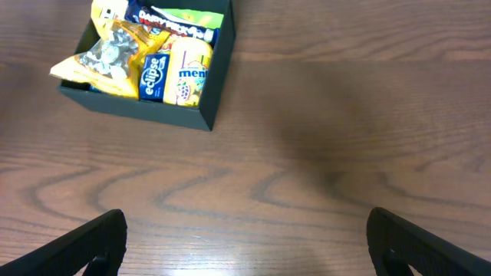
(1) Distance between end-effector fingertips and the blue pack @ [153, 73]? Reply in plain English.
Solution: Measured at the fingertips, my distance to the blue pack @ [153, 73] is 12.0 in.
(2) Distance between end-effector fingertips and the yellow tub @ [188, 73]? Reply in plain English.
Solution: Measured at the fingertips, my distance to the yellow tub @ [188, 73] is 10.8 in.
